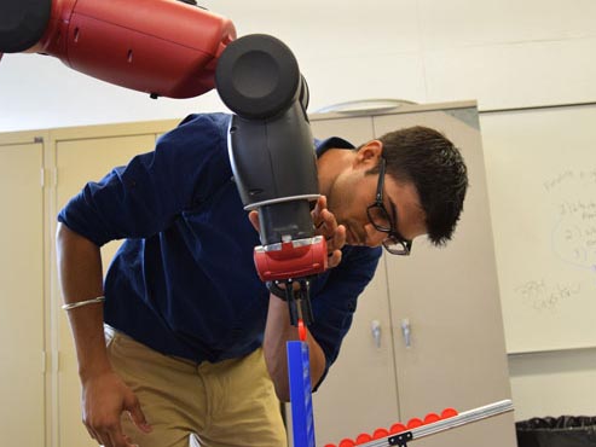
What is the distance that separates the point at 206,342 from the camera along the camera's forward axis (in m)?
1.13

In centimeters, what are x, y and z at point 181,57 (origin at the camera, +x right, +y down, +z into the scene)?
(-12, -17, 62)

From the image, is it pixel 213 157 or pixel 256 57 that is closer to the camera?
pixel 256 57

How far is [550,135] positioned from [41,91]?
2.33 metres

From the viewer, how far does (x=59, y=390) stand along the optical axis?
7.67ft

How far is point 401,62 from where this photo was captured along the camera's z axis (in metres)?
2.83

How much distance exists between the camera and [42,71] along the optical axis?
114 inches

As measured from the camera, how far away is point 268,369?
1176 millimetres

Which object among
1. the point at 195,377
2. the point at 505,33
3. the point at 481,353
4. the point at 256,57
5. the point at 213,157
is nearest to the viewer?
the point at 256,57

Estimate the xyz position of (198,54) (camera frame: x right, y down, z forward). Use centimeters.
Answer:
(-10, -17, 62)

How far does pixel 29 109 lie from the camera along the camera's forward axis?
113 inches

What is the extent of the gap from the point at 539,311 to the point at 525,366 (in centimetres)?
25

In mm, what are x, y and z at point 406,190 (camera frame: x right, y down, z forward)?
(187, -57, 1049)

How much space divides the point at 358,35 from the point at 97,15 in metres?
2.40

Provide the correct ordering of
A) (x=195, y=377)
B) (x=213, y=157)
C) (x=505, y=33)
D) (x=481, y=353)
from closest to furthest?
(x=213, y=157), (x=195, y=377), (x=481, y=353), (x=505, y=33)

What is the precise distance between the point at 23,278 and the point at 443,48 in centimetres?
206

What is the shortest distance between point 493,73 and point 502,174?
1.60ft

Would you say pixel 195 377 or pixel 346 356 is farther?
pixel 346 356

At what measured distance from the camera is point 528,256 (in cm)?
266

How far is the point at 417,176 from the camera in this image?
1.05m

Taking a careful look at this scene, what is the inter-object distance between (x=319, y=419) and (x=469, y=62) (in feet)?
5.65

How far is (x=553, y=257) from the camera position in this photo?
265 centimetres

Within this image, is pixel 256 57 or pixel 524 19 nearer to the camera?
pixel 256 57
